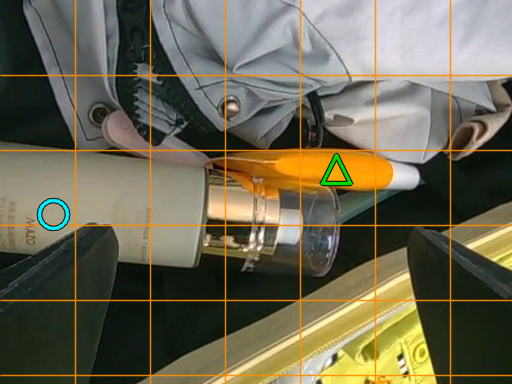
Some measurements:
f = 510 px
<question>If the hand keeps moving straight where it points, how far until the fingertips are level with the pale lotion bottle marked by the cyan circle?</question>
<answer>About 1.0 inches.</answer>
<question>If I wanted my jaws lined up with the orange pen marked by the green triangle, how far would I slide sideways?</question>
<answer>Right by 1.3 inches.</answer>
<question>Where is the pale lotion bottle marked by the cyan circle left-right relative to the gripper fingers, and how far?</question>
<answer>Left by 3.0 inches.</answer>
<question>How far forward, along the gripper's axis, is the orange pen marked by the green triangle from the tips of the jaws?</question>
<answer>About 2.7 inches.</answer>
